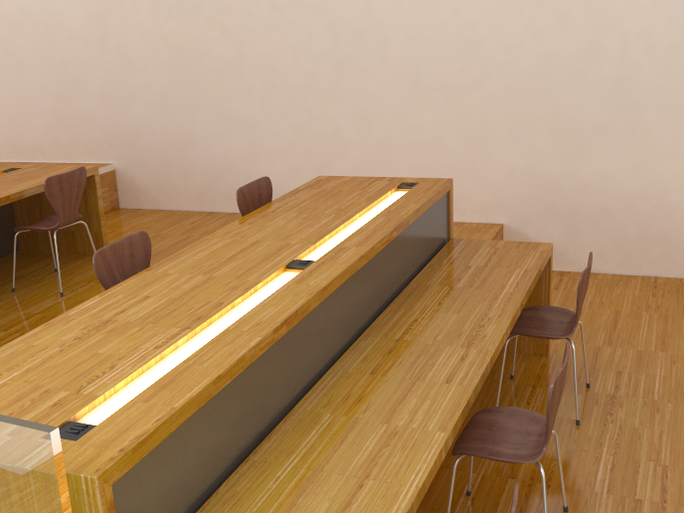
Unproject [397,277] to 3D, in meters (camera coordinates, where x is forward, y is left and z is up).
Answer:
(3.91, -0.24, -0.09)

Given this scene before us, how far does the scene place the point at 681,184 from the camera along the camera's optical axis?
5677 millimetres

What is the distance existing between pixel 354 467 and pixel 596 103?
3.92 metres

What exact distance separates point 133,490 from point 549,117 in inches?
176

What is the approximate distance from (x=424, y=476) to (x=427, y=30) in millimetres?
4129

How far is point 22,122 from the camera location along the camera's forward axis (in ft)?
24.1

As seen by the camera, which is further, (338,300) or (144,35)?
(144,35)

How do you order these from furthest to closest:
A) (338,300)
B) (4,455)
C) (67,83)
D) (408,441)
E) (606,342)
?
(67,83) → (606,342) → (338,300) → (408,441) → (4,455)

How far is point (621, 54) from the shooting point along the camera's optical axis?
18.3ft

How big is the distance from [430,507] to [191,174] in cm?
418

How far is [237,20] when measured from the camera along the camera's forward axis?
6.41m

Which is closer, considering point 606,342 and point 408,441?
point 408,441

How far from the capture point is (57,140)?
7272mm

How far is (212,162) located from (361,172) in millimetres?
1222

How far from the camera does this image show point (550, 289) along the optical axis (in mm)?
4595

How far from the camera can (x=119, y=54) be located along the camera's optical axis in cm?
683

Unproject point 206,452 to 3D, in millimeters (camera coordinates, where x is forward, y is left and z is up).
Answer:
(2347, 366, -530)

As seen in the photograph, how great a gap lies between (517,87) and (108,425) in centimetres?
439

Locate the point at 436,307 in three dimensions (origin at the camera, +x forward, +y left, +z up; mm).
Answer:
(3717, -395, -215)

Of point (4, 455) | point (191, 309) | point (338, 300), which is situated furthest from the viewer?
point (338, 300)

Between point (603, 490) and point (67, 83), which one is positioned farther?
point (67, 83)

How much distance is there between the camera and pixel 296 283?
310 cm

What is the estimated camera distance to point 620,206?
584cm
